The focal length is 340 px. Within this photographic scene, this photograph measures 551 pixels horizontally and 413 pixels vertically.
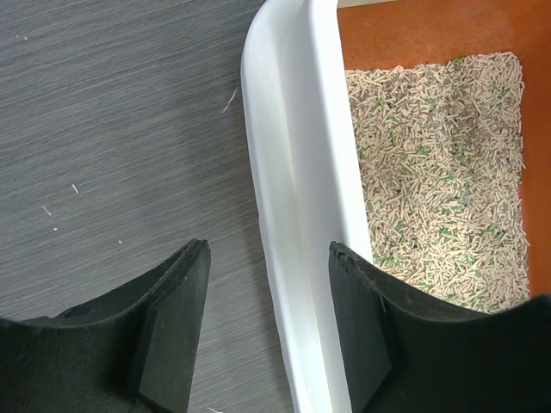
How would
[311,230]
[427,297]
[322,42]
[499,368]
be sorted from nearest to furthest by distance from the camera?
[499,368] < [427,297] < [322,42] < [311,230]

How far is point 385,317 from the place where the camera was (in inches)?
3.03

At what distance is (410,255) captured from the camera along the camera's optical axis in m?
0.304

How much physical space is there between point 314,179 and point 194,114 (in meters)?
0.173

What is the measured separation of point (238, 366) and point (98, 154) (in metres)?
0.230

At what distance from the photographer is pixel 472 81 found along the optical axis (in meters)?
0.299

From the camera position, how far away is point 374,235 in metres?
0.301

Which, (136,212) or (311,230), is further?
(136,212)

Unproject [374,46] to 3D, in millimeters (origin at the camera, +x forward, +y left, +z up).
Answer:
(252, -74, 122)

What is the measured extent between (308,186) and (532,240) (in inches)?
10.72

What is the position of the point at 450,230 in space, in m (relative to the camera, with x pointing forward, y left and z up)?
(0.306, -0.159, -0.020)

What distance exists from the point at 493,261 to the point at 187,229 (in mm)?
288

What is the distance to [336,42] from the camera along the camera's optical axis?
0.137m

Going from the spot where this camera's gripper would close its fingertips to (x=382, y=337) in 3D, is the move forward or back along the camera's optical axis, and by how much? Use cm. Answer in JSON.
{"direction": "back", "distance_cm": 7.2}

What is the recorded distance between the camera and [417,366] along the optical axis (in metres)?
0.061

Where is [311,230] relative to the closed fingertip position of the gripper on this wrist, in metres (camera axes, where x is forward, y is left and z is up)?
(0.033, -0.022, 0.006)

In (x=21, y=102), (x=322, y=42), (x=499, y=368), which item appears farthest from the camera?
(x=21, y=102)

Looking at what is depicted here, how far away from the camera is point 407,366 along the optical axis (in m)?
0.065

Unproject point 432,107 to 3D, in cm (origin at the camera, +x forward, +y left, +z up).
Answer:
(29.9, -13.9, 9.0)

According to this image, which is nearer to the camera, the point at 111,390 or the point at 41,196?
the point at 111,390

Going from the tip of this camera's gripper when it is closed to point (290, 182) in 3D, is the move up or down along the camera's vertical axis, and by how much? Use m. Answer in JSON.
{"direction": "up", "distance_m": 0.033}

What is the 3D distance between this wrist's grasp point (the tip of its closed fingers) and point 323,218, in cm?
3.2

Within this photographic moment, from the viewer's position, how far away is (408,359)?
0.064m

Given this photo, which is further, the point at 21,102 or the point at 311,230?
the point at 21,102

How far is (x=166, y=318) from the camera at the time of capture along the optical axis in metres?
0.088

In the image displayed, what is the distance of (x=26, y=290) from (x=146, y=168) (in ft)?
0.492

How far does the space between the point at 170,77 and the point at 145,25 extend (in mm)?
47
